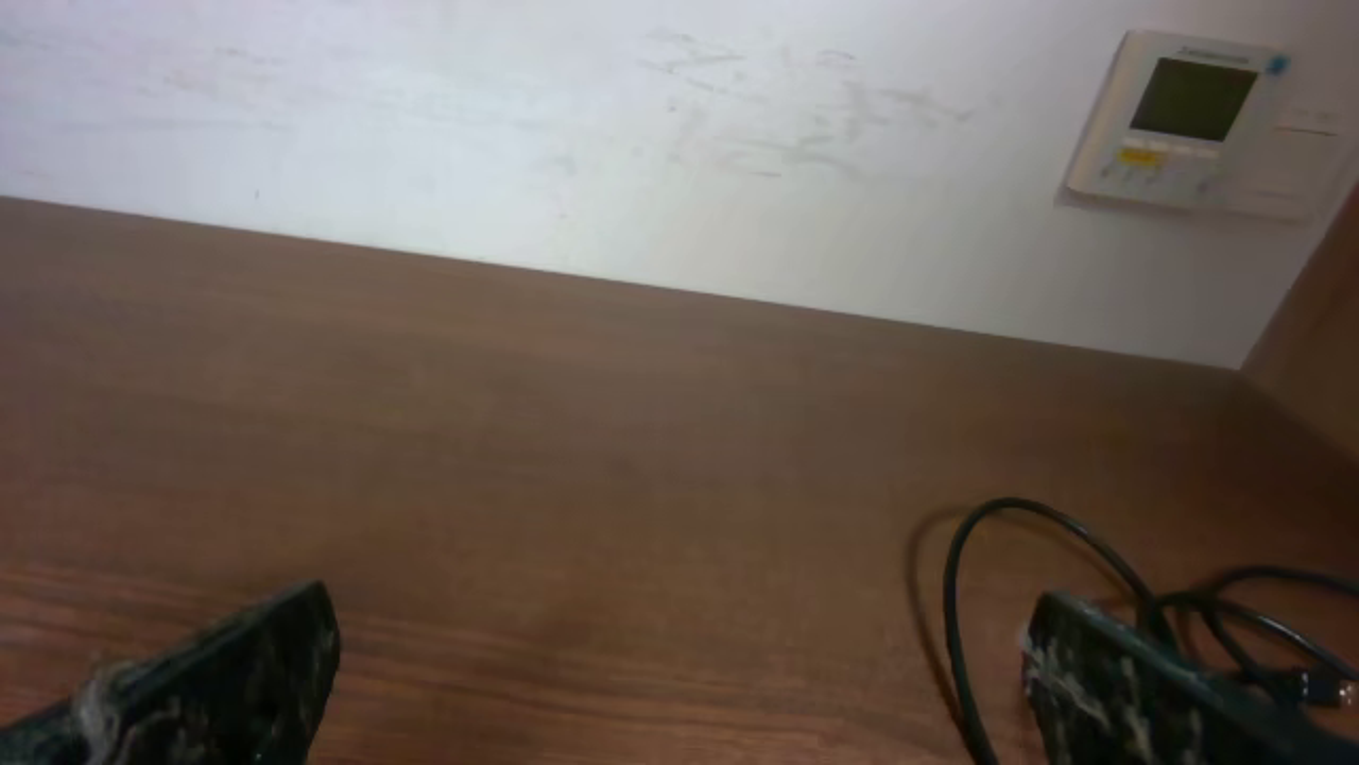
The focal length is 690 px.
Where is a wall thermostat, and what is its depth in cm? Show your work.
Position in the image: (1185, 107)
Edges: (1097, 108), (1263, 133)
Span in pixels = √((1263 − 1097)² + (133 − 108)²) = 168 px
Physical span ≈ 14.2 cm
Depth = focal length × physical span / span in pixels = 690 × 14.2 / 168 = 58.3 cm
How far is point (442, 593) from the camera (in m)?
0.30
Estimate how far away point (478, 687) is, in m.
0.27
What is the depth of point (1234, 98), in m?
0.55
